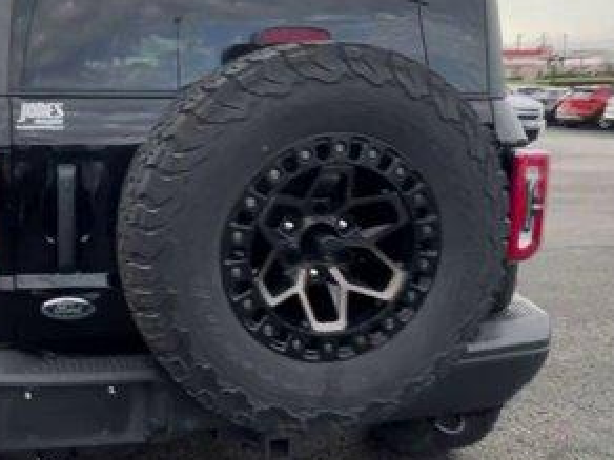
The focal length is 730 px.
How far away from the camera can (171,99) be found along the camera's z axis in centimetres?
215

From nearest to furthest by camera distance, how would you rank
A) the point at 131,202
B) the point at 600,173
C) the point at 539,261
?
the point at 131,202 < the point at 539,261 < the point at 600,173

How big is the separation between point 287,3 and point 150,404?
1296 millimetres

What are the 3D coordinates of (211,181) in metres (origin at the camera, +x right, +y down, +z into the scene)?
(-0.24, -0.12, 1.84)

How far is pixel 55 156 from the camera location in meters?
2.01

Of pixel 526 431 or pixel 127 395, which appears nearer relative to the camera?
pixel 127 395

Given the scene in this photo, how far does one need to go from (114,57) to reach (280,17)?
0.55m

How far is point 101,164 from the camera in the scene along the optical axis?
205 cm

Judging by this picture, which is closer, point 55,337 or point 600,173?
point 55,337

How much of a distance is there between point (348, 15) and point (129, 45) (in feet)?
2.38

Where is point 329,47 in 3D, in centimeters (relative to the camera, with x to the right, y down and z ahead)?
(6, -49, 197)

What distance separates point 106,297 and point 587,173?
11940 mm

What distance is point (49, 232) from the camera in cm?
206

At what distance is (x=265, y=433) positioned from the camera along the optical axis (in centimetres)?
204

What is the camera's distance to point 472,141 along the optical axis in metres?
2.11

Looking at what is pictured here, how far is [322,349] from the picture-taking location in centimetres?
208

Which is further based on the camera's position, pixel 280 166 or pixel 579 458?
pixel 579 458

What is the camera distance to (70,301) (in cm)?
208

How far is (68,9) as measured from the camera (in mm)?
2073

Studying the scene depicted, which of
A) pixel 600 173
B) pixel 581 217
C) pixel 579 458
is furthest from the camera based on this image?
pixel 600 173

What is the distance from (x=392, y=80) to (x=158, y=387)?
106 centimetres

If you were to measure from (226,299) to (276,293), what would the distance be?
18 cm

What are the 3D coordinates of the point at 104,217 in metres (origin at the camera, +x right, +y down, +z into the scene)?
(-0.59, -0.04, 2.08)
